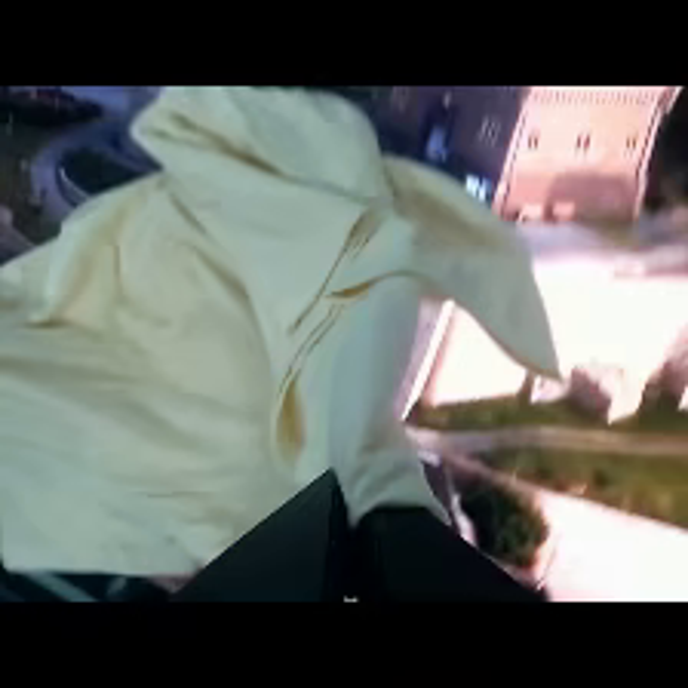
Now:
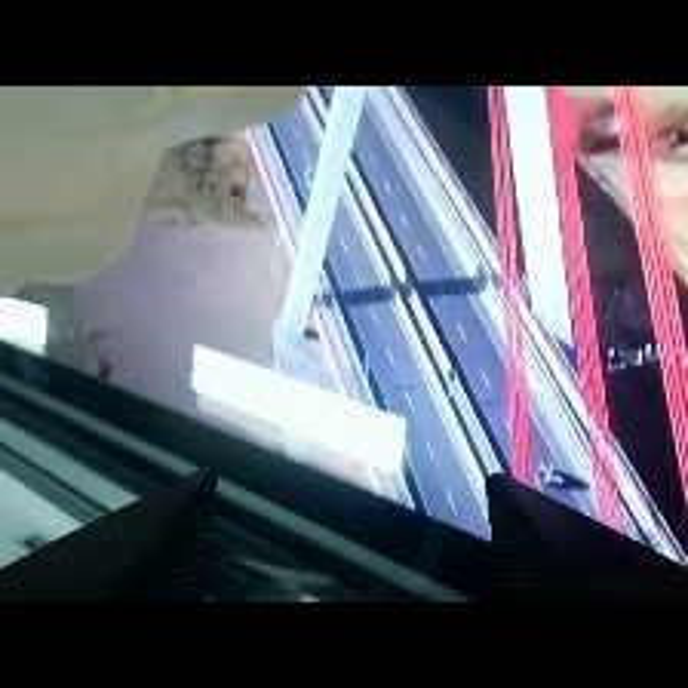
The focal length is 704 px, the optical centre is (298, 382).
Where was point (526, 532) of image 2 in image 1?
on the gripper
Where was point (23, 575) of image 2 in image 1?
on the gripper
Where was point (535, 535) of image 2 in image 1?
on the gripper
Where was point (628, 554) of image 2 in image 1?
on the gripper
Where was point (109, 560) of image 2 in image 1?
on the gripper
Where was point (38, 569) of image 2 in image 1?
on the gripper
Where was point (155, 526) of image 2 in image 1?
on the gripper
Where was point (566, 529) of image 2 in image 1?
on the gripper
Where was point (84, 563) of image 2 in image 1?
on the gripper
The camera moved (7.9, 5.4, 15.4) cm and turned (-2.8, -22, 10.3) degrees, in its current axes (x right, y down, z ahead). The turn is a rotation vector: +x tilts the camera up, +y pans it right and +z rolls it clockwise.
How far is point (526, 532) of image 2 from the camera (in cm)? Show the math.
Match in image 1: it moves with the camera, so can't triangulate
Depth by eye ≈ 14.0 cm
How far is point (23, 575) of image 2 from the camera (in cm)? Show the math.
Match in image 1: it moves with the camera, so can't triangulate
Depth by eye ≈ 10.6 cm
